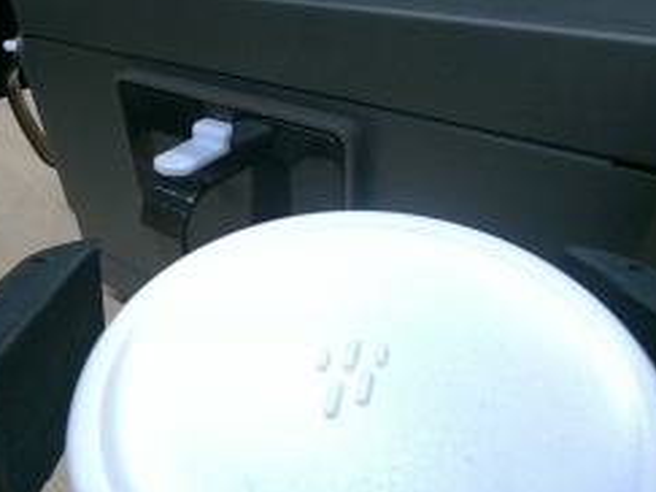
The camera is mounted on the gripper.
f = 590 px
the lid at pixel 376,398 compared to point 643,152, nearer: lid at pixel 376,398
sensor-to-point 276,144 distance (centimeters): 16.6
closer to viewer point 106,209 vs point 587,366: point 587,366
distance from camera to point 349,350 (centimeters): 7.2
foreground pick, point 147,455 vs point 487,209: point 147,455
